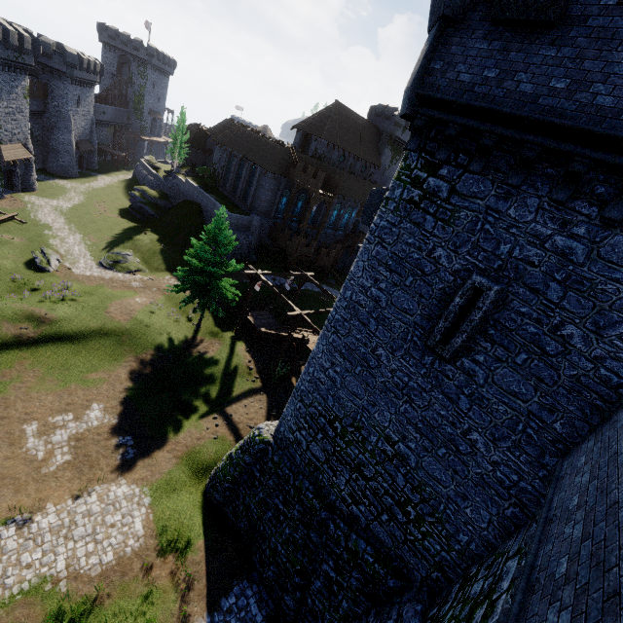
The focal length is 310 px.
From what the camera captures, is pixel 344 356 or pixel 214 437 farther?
pixel 214 437

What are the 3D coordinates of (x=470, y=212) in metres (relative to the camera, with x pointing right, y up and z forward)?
(4.15, 2.57, 8.12)

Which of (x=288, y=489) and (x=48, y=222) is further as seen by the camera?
(x=48, y=222)

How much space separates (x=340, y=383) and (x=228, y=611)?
10497 mm

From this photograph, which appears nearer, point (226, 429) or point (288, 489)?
point (288, 489)

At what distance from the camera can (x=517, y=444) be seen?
772 centimetres

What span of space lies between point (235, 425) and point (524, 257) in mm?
19101

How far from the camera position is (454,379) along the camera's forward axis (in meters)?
8.69

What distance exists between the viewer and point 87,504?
14.2 m

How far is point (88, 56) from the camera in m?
47.7

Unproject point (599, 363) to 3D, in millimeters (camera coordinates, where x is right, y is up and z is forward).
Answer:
(6074, -1100, 6578)

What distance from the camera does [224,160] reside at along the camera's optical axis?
45.6m

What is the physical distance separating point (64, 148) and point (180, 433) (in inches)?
2108

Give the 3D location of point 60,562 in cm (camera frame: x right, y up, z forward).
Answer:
(-990, -990, 1230)

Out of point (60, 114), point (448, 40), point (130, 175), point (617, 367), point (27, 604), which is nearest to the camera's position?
point (617, 367)

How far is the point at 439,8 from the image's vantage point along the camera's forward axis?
303 inches

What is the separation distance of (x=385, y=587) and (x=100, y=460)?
1483cm

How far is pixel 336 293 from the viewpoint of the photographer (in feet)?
154

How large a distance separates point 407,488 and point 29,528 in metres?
15.3

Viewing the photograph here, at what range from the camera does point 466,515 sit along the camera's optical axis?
870cm

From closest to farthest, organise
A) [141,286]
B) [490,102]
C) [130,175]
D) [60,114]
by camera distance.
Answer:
1. [490,102]
2. [141,286]
3. [60,114]
4. [130,175]

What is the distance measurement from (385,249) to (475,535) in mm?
8515

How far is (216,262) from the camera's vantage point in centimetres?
2511
